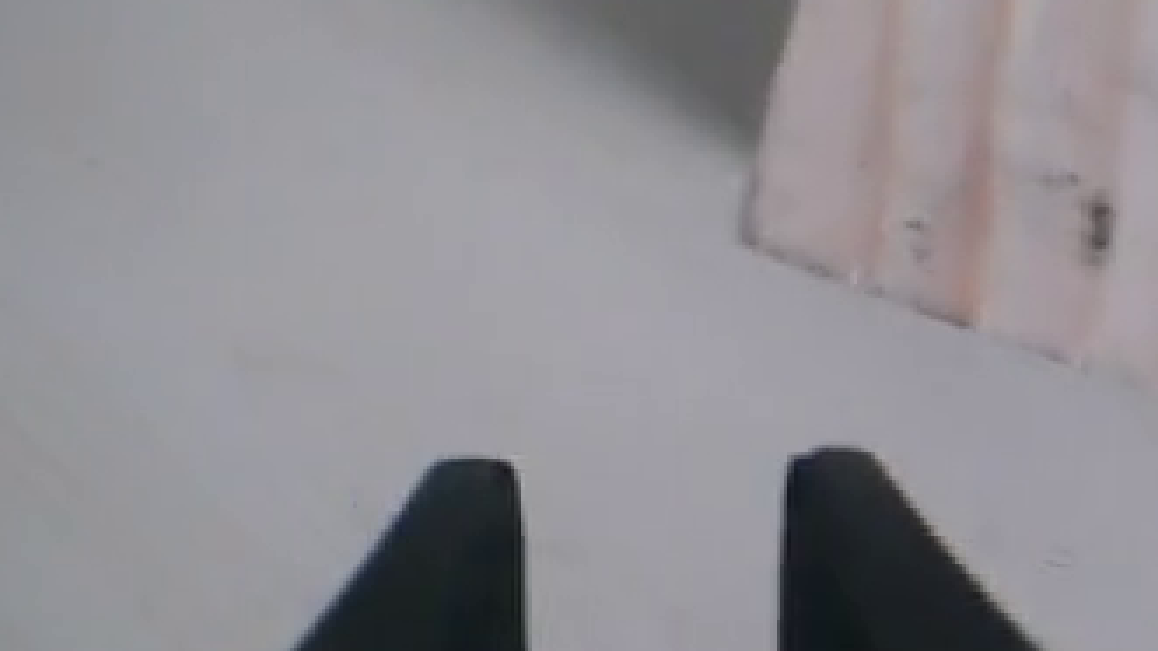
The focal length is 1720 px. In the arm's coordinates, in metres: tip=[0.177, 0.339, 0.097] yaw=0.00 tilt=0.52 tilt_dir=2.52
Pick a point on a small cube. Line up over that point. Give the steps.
Small cube: at (1037, 50)
Where the gripper would land: (997, 319)
Gap right in the picture ≈ 0.013 m
Gap up in the picture ≈ 0.037 m
Picture right, in the arm's axes = (cos(yaw), sin(yaw)) = (cos(0.00), sin(0.00)) = (1.000, 0.000)
Picture up, in the arm's axes = (-sin(yaw), cos(yaw)) = (0.000, 1.000)
Move = gap right × picture right + gap up × picture up = 0.013 × (1.000, 0.000) + 0.037 × (0.000, 1.000) = (0.013, 0.037) m
Target = tip + move = (0.177, 0.339) + (0.013, 0.037) = (0.190, 0.376) m
Length of the move = √(0.013² + 0.037²) = 0.039 m
Lined up before moving (within 0.02 m)? 0.039 ≥ 0.02, so no
